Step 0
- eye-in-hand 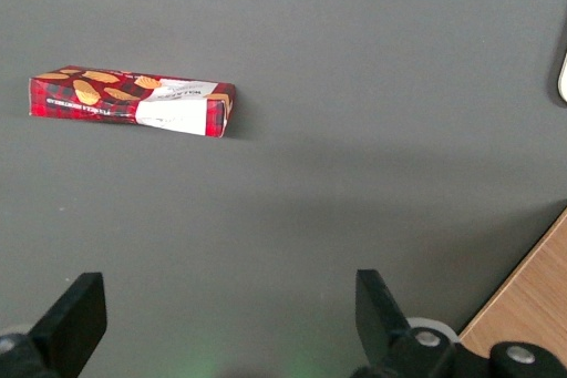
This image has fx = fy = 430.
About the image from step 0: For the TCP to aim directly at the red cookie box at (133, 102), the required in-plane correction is 0.12 metres to the left and 0.04 metres up.
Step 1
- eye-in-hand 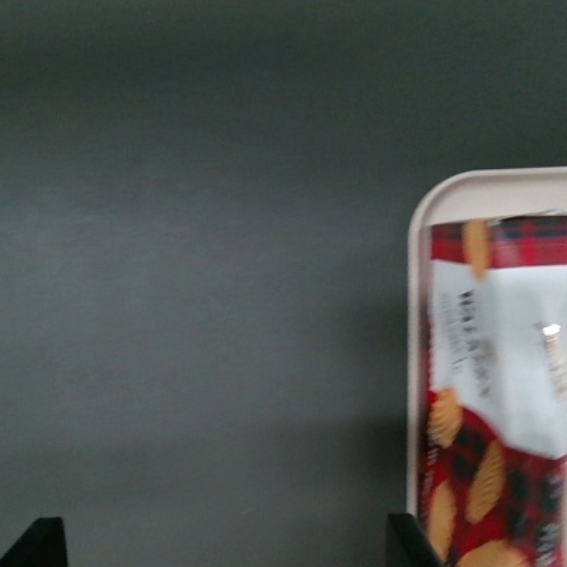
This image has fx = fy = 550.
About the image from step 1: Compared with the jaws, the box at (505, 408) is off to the right.
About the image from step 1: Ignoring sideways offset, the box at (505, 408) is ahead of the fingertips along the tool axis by 0.05 metres.
